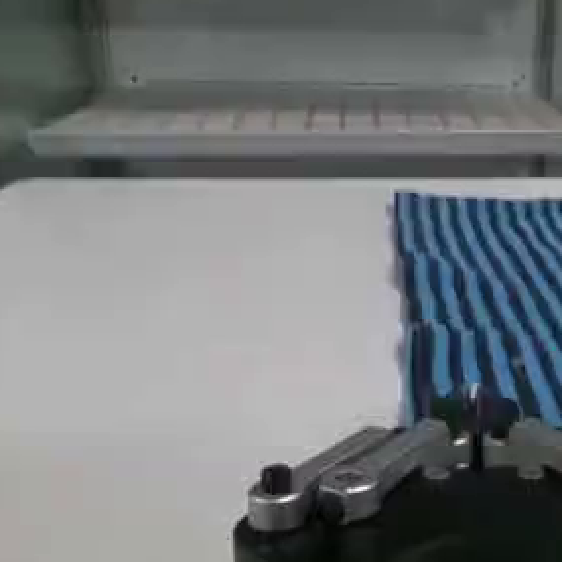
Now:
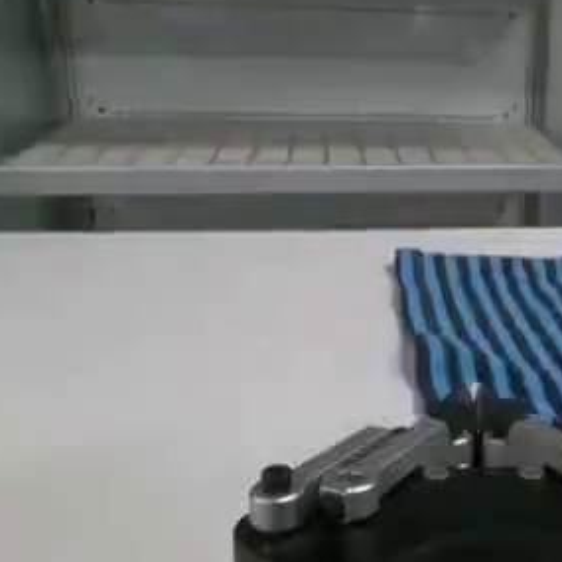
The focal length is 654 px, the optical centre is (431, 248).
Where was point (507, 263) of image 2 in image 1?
[491, 204]
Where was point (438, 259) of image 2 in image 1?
[432, 201]
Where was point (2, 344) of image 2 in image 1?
[74, 260]
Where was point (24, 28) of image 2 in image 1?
[64, 3]
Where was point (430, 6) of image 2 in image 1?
out of view
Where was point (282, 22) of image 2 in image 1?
out of view
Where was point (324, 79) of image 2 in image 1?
[341, 50]
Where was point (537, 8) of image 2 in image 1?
out of view
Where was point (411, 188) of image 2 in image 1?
[420, 151]
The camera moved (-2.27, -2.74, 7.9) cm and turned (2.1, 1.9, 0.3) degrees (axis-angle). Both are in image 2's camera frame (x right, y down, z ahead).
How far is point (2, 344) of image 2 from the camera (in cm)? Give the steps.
Same point in image 1: (74, 260)
Lens distortion: small
Corrected for the turn = (74, 260) rotated by (-2.1, -1.9, -0.3) degrees = (45, 286)
Shift in y = 286 - 344 = -58 px
Pixels from centre = 286 - 248 = 38 px
Depth = (focal length · move down - pixels from centre · move ahead) / shift = (654 · (-2.74) - 38 · 7.9) / (-58) = (-1791.96 - 300.2) / (-58) = -2092.16 / (-58) = 36.1 cm
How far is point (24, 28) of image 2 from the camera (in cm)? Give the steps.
Same point in image 1: (64, 3)
Lens distortion: small
Corrected for the turn = (64, 3) rotated by (-2.1, -1.9, -0.3) degrees = (39, 28)
Shift in x = 39 - 24 = 15 px
Pixels from centre = 39 - 431 = -392 px
Depth = (focal length · move right - pixels from centre · move ahead) / shift = (654 · (-2.27) - (-392) · 7.9) / 15 = (-1484.58 - (-3096.8)) / 15 = 1612.22 / 15 = 107.5 cm
